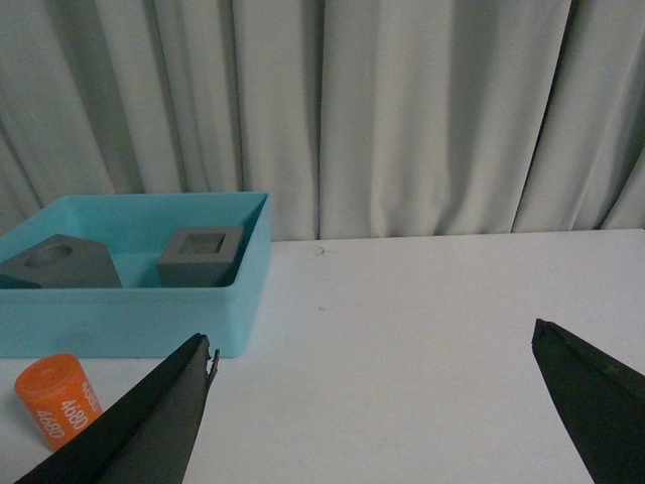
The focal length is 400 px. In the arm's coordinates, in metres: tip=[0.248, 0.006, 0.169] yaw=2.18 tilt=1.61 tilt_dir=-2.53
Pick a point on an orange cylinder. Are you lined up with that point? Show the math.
Orange cylinder: at (54, 390)
Spot straight below the gripper: below the picture
Error right in the picture ≈ -0.230 m
Error up in the picture ≈ 0.149 m
Picture right, in the arm's axes = (cos(yaw), sin(yaw)) = (cos(2.18), sin(2.18)) = (-0.572, 0.820)
Picture up, in the arm's axes = (-sin(yaw), cos(yaw)) = (-0.820, -0.572)
Move = error right · picture right + error up · picture up = -0.230 · (-0.572, 0.820) + 0.149 · (-0.820, -0.572) = (0.009, -0.274) m
Goal = tip + move = (0.248, 0.006) + (0.009, -0.274) = (0.257, -0.268) m
Length of the move = √(0.009² + (-0.274)²) = 0.274 m
Lined up (within 0.02 m)? 0.274 ≥ 0.02, so no
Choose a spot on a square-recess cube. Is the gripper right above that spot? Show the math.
Square-recess cube: at (200, 257)
Spot straight below the gripper: below the picture
Error right in the picture ≈ -0.161 m
Error up in the picture ≈ 0.337 m
Picture right, in the arm's axes = (cos(yaw), sin(yaw)) = (cos(2.18), sin(2.18)) = (-0.572, 0.820)
Picture up, in the arm's axes = (-sin(yaw), cos(yaw)) = (-0.820, -0.572)
Move = error right · picture right + error up · picture up = -0.161 · (-0.572, 0.820) + 0.337 · (-0.820, -0.572) = (-0.184, -0.325) m
Goal = tip + move = (0.248, 0.006) + (-0.184, -0.325) = (0.064, -0.319) m
Length of the move = √((-0.184)² + (-0.325)²) = 0.373 m
Lined up (within 0.02 m)? 0.373 ≥ 0.02, so no
